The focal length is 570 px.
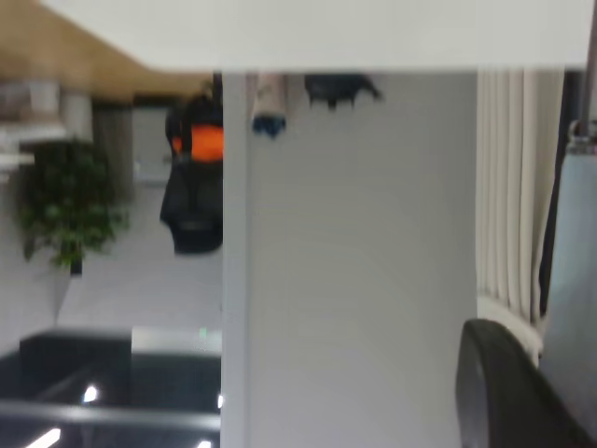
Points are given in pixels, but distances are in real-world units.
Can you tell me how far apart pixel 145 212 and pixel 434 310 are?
3045 mm

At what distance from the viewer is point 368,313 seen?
4.715 feet

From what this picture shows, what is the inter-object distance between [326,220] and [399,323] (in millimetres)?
315

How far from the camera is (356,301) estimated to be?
4.725 ft

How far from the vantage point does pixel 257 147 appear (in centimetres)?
144.0

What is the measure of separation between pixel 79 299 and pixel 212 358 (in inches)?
44.10

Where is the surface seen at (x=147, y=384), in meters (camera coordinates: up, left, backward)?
(-1.107, 1.131, -4.150)

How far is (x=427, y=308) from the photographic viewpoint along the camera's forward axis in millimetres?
1400

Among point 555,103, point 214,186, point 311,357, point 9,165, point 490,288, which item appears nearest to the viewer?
point 555,103

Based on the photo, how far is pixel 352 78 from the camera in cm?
130.2

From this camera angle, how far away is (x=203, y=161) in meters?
3.163

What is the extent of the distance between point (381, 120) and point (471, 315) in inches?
20.17

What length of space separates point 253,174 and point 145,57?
36.69 inches

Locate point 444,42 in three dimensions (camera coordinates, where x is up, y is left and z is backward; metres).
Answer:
(0.158, -0.117, -0.482)

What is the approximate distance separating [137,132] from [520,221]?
131.35 inches

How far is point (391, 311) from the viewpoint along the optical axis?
142.3 cm

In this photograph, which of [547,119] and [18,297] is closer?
[547,119]

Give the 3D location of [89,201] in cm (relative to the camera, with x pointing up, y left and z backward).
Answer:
(20.5, 148.5, -396.2)

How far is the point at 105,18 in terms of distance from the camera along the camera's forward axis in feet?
1.382

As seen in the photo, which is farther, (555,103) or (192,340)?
(192,340)

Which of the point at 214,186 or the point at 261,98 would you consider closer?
the point at 261,98

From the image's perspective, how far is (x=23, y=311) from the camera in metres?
4.124

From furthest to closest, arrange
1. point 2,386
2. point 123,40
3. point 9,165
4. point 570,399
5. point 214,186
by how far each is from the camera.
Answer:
point 2,386
point 9,165
point 214,186
point 123,40
point 570,399
